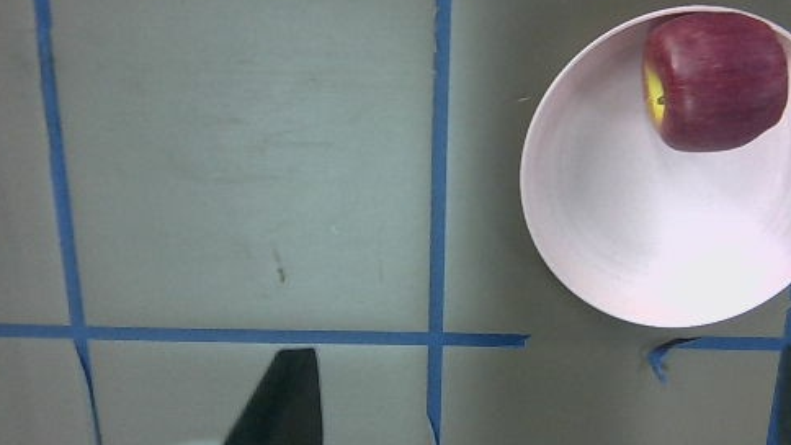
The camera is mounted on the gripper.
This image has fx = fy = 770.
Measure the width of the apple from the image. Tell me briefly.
Something like 2.9 inches.

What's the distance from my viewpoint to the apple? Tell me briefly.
About 15.3 inches from the camera.

